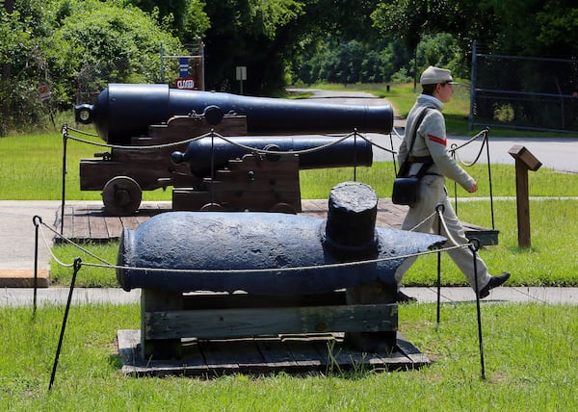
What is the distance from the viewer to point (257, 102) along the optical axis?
14125mm

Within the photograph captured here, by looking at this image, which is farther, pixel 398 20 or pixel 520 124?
pixel 398 20

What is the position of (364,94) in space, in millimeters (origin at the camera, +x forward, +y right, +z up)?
(71625, 4709, 6929)

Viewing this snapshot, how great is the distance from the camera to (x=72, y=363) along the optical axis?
6.53 m

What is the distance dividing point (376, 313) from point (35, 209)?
818 centimetres

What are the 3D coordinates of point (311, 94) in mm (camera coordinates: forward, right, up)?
(72875, 1434, 7050)

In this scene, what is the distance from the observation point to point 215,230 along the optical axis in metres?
6.78

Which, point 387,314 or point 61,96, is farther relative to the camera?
point 61,96

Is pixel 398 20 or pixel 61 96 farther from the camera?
pixel 398 20

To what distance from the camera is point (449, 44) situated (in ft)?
182

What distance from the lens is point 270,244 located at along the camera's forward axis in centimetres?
672

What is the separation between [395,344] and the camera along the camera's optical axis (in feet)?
22.8

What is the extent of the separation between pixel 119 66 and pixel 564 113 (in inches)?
531

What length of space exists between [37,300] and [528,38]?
27375 millimetres

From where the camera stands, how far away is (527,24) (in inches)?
1329

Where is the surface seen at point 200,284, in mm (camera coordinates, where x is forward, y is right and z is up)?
(6473, -496, -442)

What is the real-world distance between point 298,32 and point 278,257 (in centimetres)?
6067

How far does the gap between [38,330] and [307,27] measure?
201 ft

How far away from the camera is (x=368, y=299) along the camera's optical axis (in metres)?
6.87

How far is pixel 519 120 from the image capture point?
3416 centimetres

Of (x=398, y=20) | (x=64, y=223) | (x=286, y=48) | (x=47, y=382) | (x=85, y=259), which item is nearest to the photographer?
(x=47, y=382)

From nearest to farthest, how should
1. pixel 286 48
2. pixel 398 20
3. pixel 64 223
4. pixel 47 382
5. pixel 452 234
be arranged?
pixel 47 382
pixel 452 234
pixel 64 223
pixel 398 20
pixel 286 48

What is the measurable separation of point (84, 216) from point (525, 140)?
1853 centimetres
